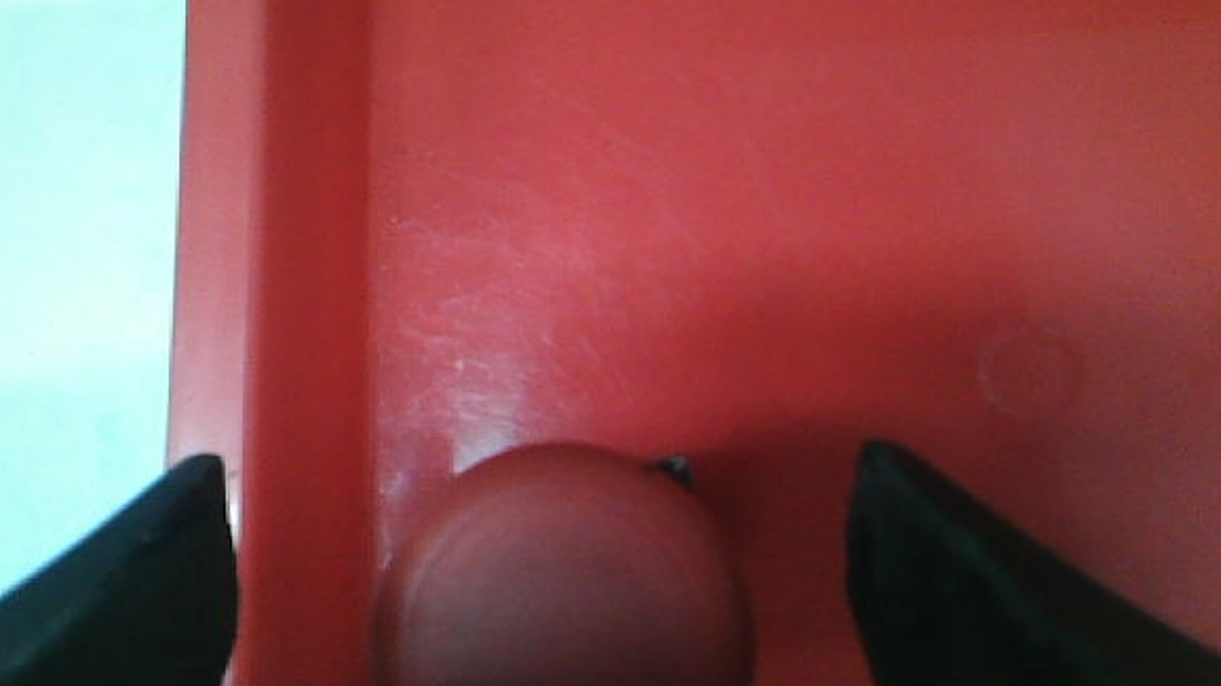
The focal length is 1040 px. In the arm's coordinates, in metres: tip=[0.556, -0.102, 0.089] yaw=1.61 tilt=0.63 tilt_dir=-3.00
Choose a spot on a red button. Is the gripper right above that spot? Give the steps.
Red button: at (564, 606)
Where the gripper would land: (565, 530)
Gap right in the picture: about 0.001 m
Gap up in the picture: about -0.007 m
Picture right, in the arm's axes = (cos(yaw), sin(yaw)) = (cos(1.61), sin(1.61)) = (-0.039, 0.999)
Picture up, in the arm's axes = (-sin(yaw), cos(yaw)) = (-0.999, -0.039)
Move = gap right * picture right + gap up * picture up = 0.001 * (-0.039, 0.999) + (-0.007) * (-0.999, -0.039) = (0.007, 0.001) m
New position = tip + move = (0.556, -0.102) + (0.007, 0.001) = (0.563, -0.101) m
Distance to move = sqrt(0.007^2 + 0.001^2) = 0.007 m
Lined up (within 0.02 m)? 0.007 < 0.02, so yes
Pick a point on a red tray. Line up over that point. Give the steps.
Red tray: at (756, 144)
Where the gripper would land: (565, 530)
Gap right in the picture: about 0.032 m
Gap up in the picture: about 0.067 m
Picture right, in the arm's axes = (cos(yaw), sin(yaw)) = (cos(1.61), sin(1.61)) = (-0.039, 0.999)
Picture up, in the arm's axes = (-sin(yaw), cos(yaw)) = (-0.999, -0.039)
Move = gap right * picture right + gap up * picture up = 0.032 * (-0.039, 0.999) + 0.067 * (-0.999, -0.039) = (-0.068, 0.029) m
New position = tip + move = (0.556, -0.102) + (-0.068, 0.029) = (0.488, -0.073) m
Distance to move = sqrt((-0.068)^2 + 0.029^2) = 0.074 m
Lined up to begin with (within 0.02 m)? 0.074 >= 0.02, so no
